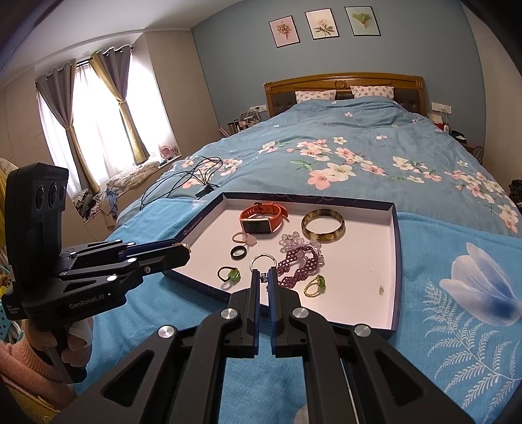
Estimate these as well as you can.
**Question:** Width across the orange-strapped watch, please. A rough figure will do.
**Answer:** 7 centimetres

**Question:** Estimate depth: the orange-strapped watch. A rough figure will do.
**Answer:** 28 centimetres

